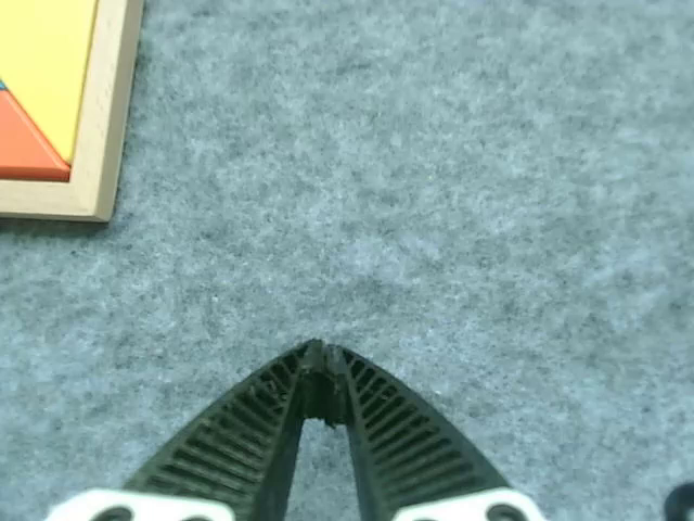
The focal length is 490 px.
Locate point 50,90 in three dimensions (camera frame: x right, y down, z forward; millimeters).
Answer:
(-93, -51, 146)

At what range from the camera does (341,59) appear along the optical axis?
5.79 inches

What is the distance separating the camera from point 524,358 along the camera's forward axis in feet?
0.425

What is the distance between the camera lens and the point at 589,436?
0.125m

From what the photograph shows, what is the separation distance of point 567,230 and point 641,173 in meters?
0.025

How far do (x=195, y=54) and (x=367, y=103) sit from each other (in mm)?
57

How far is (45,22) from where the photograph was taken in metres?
0.150

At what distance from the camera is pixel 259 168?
0.476ft

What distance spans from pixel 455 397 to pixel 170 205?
3.90 inches

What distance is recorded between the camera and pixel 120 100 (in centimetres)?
14.9

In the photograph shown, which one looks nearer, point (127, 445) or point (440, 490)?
point (440, 490)

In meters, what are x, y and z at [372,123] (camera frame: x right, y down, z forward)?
(0.004, -0.040, 0.143)

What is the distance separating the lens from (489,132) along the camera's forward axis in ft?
0.457

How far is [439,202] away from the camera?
5.43 inches

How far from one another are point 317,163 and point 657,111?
0.314 feet

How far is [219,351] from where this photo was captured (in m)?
0.139

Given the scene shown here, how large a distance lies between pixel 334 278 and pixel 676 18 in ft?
0.400

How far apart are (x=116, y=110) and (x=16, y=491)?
0.114 metres

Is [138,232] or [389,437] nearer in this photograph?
[389,437]

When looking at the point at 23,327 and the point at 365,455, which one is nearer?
the point at 365,455

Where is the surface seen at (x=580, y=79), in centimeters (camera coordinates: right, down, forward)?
(6.2, -5.1, 13.9)
